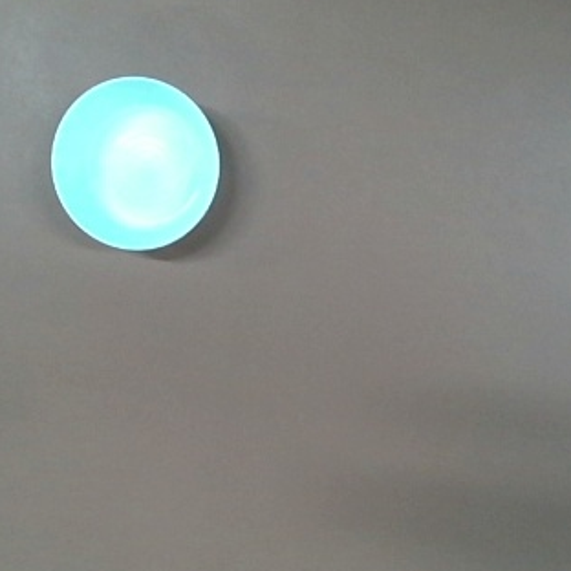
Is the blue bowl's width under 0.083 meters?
No.
